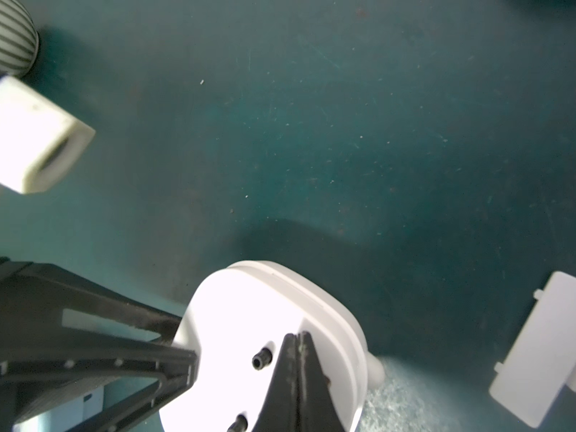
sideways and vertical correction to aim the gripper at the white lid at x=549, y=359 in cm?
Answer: 10.5cm right, then 0.6cm down
